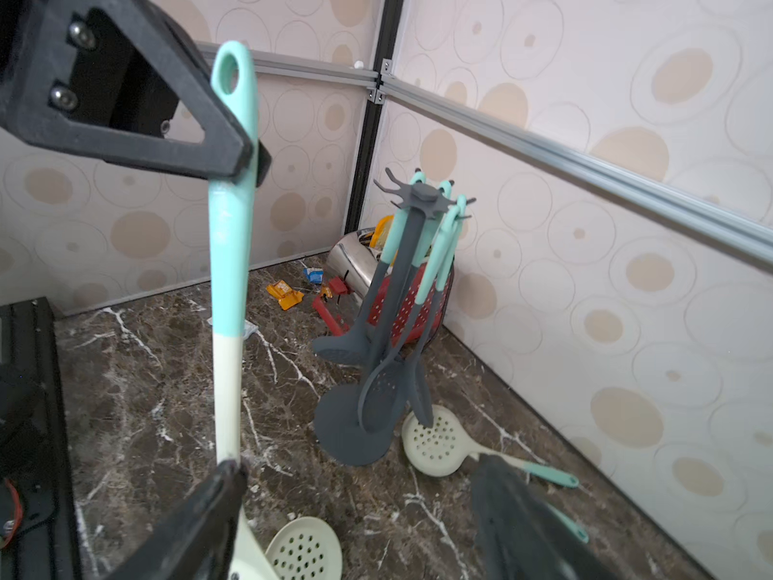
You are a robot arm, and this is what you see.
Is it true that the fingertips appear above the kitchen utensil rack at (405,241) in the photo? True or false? false
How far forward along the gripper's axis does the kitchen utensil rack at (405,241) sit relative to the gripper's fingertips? about 27 cm
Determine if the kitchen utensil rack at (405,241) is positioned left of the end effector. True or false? false
